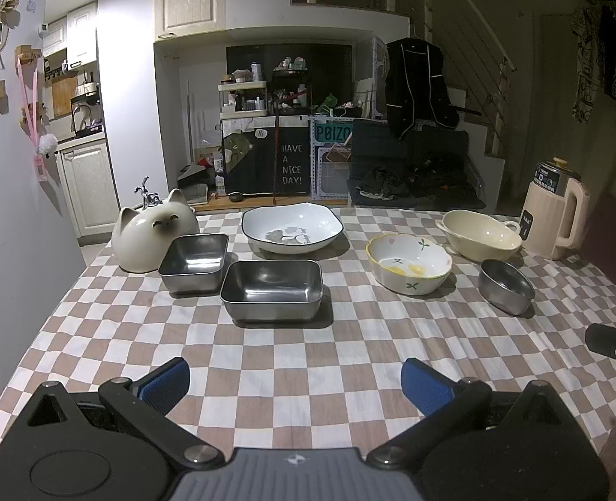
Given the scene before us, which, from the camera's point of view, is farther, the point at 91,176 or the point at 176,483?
the point at 91,176

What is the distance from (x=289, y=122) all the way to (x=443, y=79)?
1.13 m

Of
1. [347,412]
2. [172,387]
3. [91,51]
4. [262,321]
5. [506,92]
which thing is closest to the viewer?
[172,387]

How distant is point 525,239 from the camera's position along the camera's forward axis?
635 mm

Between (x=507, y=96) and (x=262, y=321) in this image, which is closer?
(x=262, y=321)

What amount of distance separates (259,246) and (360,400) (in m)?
0.33

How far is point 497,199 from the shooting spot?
2.37m

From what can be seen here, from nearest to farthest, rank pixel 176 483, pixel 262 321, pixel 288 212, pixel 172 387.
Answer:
pixel 176 483 → pixel 172 387 → pixel 262 321 → pixel 288 212

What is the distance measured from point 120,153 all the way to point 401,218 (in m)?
2.10

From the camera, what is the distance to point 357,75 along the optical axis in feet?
7.16

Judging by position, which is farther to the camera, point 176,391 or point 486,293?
point 486,293

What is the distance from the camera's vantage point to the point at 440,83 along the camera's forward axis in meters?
1.88

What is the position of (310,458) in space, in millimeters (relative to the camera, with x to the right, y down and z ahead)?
(1, 41, 54)

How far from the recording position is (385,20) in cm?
167.1

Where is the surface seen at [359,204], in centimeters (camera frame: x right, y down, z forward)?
(29.7, -26.9, 183.9)

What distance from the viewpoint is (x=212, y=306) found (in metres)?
0.45

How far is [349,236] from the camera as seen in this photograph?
652mm

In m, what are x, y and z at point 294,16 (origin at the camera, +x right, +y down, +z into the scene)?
(-0.064, -1.492, 1.618)

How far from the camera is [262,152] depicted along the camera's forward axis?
2128mm

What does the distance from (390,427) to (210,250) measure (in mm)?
424

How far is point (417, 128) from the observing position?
201.0cm

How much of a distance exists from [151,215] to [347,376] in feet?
1.39

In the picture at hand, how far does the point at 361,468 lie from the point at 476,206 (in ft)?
7.12
